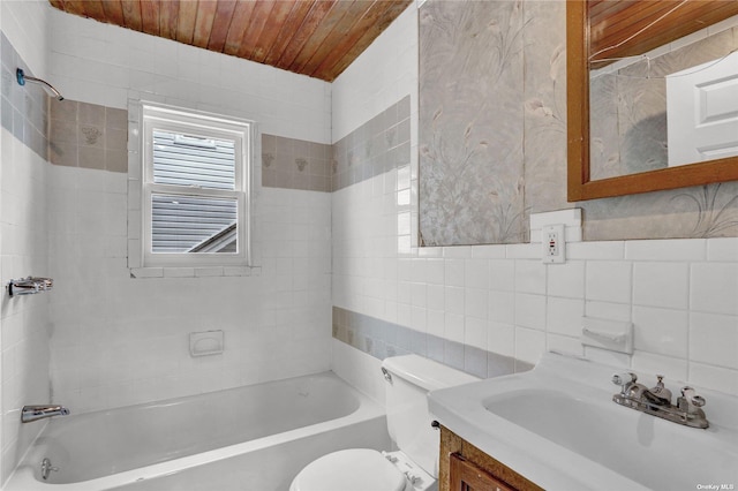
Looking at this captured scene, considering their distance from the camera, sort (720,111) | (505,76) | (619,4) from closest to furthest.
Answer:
(720,111) → (619,4) → (505,76)

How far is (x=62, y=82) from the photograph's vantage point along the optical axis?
1939 mm

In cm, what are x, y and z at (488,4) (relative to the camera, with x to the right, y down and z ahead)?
(45, -91, 140)

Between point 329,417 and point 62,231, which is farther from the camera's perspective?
point 329,417

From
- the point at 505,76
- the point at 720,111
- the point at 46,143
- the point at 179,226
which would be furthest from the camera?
the point at 179,226

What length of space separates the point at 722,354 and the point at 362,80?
2.09 m

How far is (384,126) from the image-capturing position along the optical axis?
2.05m

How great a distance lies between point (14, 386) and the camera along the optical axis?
57.4 inches

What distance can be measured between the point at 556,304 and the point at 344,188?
1.67 meters

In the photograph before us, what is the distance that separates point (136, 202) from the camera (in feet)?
6.91

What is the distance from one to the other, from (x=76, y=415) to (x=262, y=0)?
2.33m

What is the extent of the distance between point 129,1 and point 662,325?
259 cm

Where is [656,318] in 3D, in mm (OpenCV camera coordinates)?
(709, 180, 917)

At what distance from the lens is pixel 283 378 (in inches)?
98.1

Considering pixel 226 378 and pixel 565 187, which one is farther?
pixel 226 378

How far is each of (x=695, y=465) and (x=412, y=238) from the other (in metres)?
1.27

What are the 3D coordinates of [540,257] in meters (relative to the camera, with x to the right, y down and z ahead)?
(0.55, 0.04, 1.20)

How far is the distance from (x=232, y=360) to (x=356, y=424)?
0.96 meters

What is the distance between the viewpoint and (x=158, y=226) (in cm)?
221

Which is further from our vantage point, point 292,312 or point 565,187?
point 292,312

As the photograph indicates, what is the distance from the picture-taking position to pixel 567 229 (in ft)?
3.68

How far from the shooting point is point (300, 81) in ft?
8.51

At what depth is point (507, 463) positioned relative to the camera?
70 centimetres
